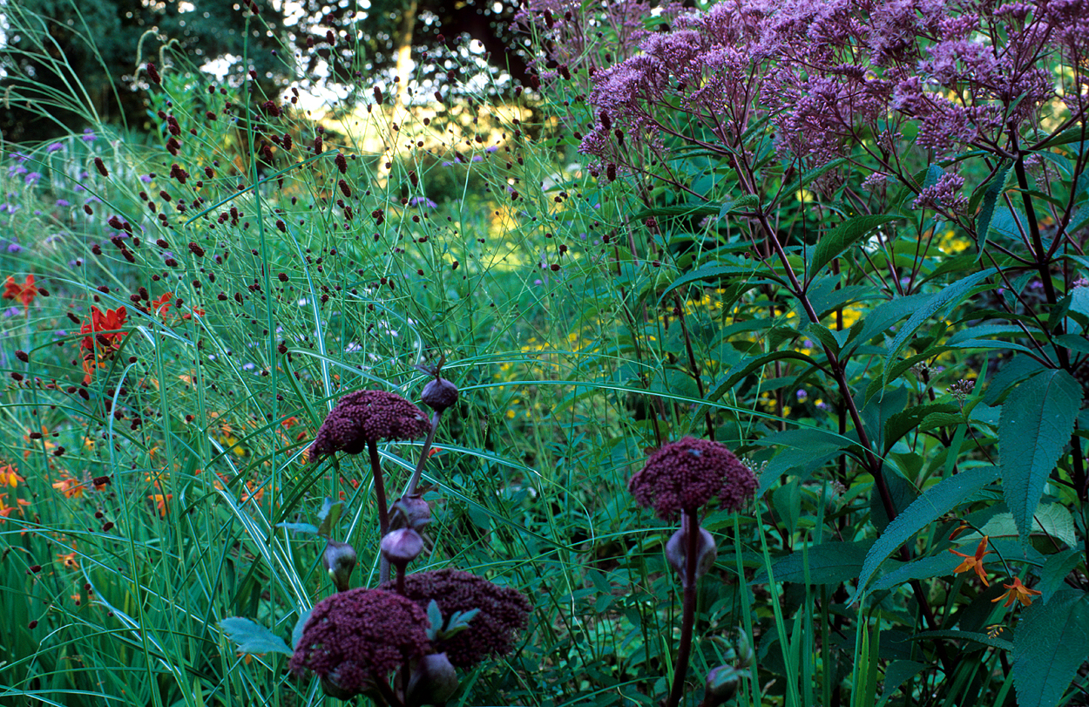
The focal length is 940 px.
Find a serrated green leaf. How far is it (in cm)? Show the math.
Position in the image: (1033, 439)
Endpoints: (1023, 540), (1053, 370)
Size in pixels = √((1053 − 1023)² + (540 − 370)²) = 173 px
Actual size ≈ 16.6 cm
Distance from the camera = focal length × actual size / size in pixels = 940 × 16.6 / 173 = 90.2 cm
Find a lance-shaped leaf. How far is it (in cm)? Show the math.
Position in the image: (923, 515)
Endpoints: (855, 594), (996, 466)
Size in pixels = √((996 − 855)² + (594 − 466)²) = 190 px
Actual size ≈ 19.3 cm
Distance from the camera = focal length × actual size / size in pixels = 940 × 19.3 / 190 = 95.5 cm
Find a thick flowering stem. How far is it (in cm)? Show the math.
Position in the image: (379, 488)
Endpoints: (371, 439), (384, 536)
Size in pixels = √((384 − 371)² + (536 − 439)²) = 98 px
Actual size ≈ 7.7 cm
Distance from the camera = focal length × actual size / size in pixels = 940 × 7.7 / 98 = 73.9 cm
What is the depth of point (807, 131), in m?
1.155
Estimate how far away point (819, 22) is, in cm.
110.6
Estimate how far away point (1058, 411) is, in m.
0.909
